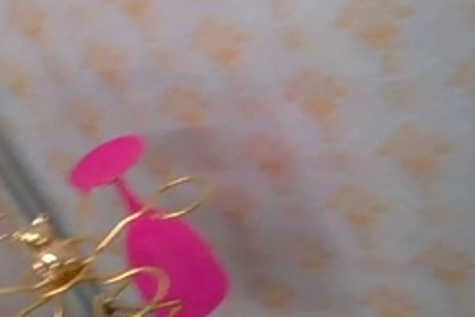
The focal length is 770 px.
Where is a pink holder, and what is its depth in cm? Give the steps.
Position in the image: (163, 243)
Endpoints: (96, 147), (211, 312)
Apparent size = sqrt((211 - 96)**2 + (312 - 147)**2) = 201 px
Physical size ~ 18.4 cm
Depth = focal length * physical size / apparent size = 770 * 18.4 / 201 = 70.5 cm
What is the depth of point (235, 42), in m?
0.654
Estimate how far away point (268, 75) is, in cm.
65.9
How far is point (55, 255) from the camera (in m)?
0.580
